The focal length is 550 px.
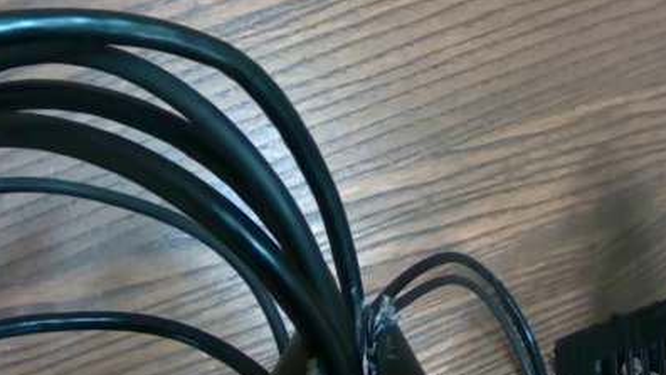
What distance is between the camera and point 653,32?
0.327 meters

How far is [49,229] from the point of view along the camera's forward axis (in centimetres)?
22.3

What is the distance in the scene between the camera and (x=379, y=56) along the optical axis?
0.274 metres

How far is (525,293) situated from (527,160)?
0.226ft

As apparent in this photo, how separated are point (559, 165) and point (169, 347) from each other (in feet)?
0.700

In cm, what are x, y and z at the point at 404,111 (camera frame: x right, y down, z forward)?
(3.6, -3.8, 27.2)

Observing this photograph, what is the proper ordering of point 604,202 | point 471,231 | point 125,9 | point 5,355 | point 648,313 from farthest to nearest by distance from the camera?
point 604,202 → point 471,231 → point 125,9 → point 5,355 → point 648,313

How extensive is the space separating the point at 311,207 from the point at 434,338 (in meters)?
0.084

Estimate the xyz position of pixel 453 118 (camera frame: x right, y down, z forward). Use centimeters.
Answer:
(6.2, -3.6, 27.9)

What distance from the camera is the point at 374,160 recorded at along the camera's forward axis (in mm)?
263

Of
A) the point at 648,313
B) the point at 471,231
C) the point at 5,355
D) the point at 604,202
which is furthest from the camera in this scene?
the point at 604,202

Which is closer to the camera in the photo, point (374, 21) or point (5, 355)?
point (5, 355)

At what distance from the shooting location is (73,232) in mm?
224

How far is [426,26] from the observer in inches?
11.19

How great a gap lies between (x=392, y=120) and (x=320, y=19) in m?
0.062

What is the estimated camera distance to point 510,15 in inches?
11.81

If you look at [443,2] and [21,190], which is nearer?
[21,190]

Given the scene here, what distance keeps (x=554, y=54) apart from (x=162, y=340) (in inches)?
9.87

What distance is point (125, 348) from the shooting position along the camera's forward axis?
222 mm

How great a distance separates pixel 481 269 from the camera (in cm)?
26.8

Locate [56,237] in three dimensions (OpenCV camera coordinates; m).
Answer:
(-0.109, 0.020, 0.222)

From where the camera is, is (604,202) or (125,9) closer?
(125,9)

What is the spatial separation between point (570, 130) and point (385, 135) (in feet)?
0.365
